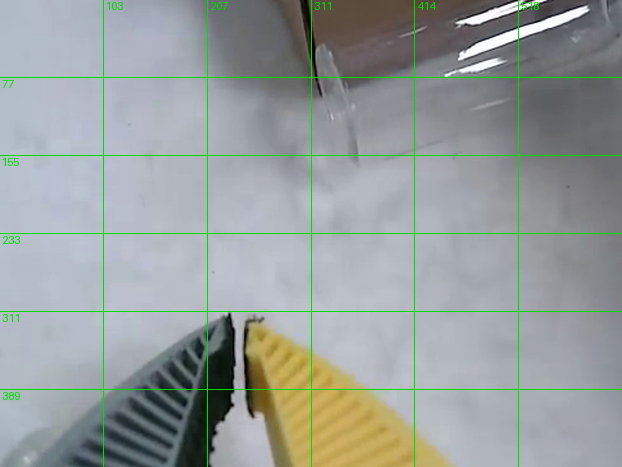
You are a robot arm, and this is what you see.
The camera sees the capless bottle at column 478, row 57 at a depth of 0.22 metres.
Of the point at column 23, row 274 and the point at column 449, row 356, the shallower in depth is the point at column 449, row 356.
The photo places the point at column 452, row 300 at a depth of 0.18 metres.
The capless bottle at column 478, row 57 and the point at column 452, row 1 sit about 0.03 metres from each other.
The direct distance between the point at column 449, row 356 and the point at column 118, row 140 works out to 0.15 metres.
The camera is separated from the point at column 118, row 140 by 0.22 metres.
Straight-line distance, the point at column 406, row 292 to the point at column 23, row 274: 0.13 metres.
